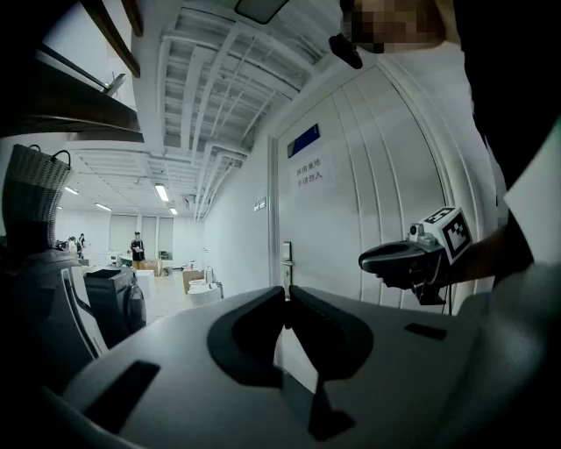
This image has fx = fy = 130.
1. Which would the camera see as farther away: the surface at (259, 116) or the distant lock plate near (287, 255)?
surface at (259, 116)
